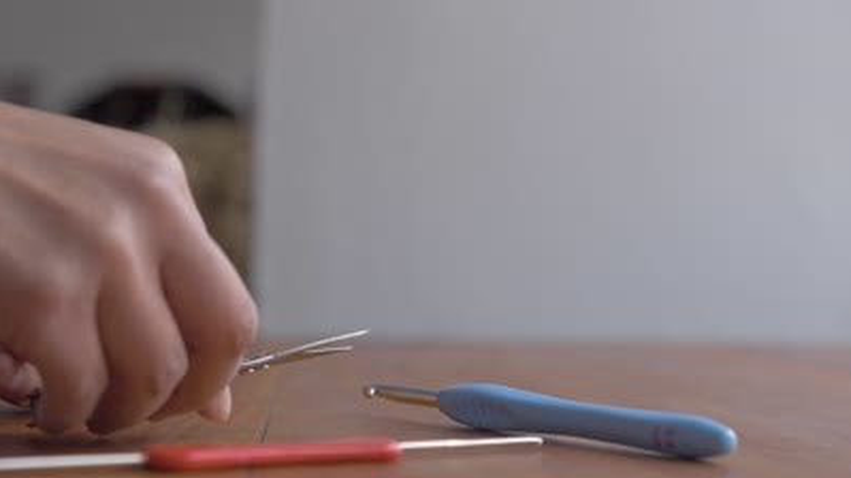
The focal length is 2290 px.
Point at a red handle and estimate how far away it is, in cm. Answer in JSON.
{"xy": [269, 453], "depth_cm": 56.7}
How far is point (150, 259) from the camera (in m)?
0.545
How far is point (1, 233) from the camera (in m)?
0.529
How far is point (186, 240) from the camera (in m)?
0.547
